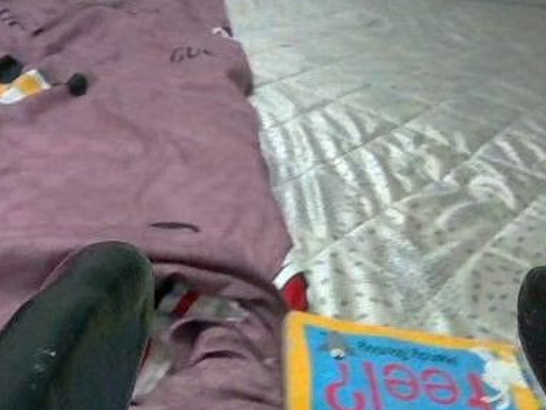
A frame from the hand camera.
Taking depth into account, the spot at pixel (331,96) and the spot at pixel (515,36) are 0.616 metres apart.
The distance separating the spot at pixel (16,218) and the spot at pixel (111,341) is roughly 0.397 metres.
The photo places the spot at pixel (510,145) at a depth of 0.708 metres.
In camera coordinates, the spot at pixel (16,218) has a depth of 0.442 metres.
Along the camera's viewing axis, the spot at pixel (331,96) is 0.780 metres out.
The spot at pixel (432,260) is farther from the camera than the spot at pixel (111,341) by 0.403 metres.
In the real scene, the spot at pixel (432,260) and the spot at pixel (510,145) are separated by 0.298 metres, point to point.
